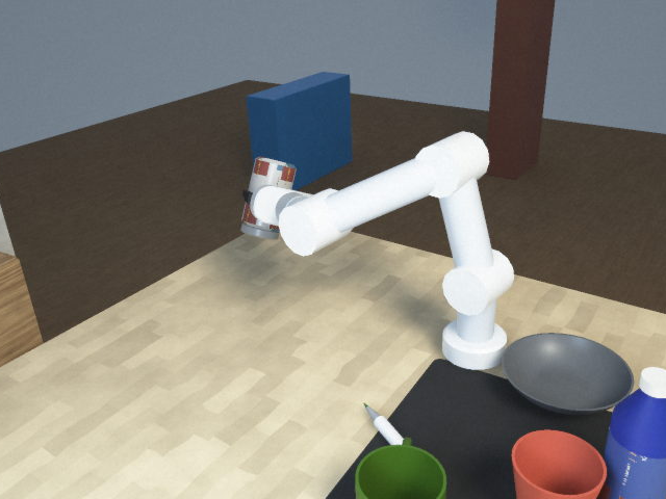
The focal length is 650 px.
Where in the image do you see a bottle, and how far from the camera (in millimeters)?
(644,441), 601 millimeters

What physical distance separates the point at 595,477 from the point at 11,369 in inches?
31.19

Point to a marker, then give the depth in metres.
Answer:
(384,427), 0.786 metres

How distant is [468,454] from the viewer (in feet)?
2.49

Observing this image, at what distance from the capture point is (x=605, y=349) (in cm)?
87.2

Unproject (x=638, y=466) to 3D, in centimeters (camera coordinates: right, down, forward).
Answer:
(29.2, 20.7, 61.5)

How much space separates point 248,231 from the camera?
110.4cm

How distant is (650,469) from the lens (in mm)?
611

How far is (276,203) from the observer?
0.96 m

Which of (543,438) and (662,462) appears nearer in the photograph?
(662,462)

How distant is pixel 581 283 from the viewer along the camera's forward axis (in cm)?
277.8

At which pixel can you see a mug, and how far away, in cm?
[400,474], 68.3 cm

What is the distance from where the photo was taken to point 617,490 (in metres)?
0.64

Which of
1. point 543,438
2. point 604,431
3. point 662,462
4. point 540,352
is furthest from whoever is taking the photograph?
point 540,352

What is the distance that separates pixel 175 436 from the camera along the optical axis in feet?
2.66

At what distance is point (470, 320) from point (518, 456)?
247 millimetres

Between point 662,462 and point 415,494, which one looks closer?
point 662,462

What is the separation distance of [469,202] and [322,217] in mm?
191

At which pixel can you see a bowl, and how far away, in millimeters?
(567,373), 880 millimeters

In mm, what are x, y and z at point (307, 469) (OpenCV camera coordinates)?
(-30, 255, 752)

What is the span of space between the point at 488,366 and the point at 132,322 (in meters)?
0.56
